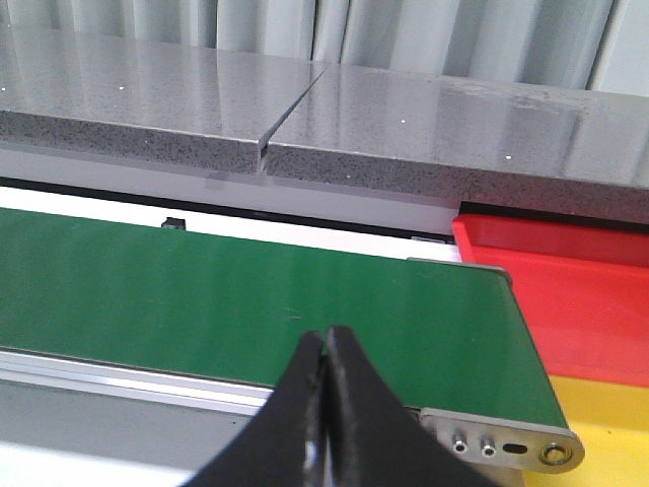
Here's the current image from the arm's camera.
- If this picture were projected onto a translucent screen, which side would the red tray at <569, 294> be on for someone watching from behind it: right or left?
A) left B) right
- A)
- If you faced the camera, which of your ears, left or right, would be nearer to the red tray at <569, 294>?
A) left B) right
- A)
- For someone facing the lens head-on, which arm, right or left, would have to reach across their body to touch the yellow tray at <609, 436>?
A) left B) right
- B)
